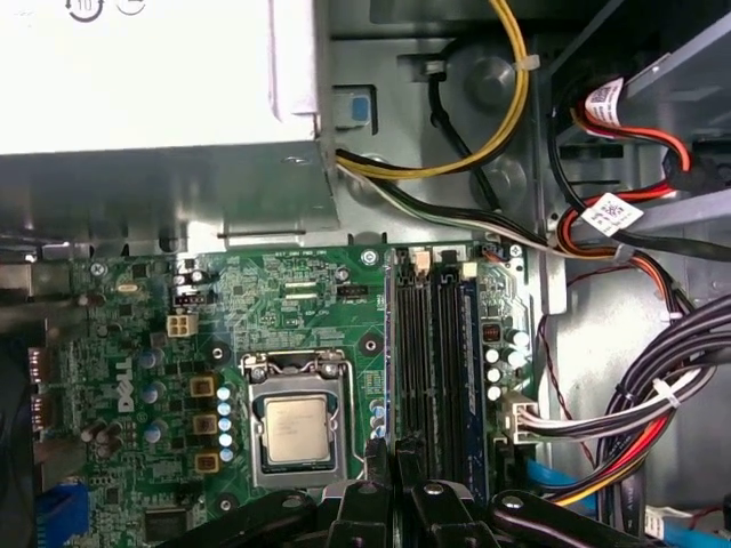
* **closer one (the point at [284, 46], the point at [56, 196]):** The point at [284, 46]
* **closer one (the point at [501, 348], the point at [356, 524]):** The point at [356, 524]
* **the point at [338, 111] z-depth:** 234 millimetres
* **the point at [520, 250] range from camera:** 225 millimetres
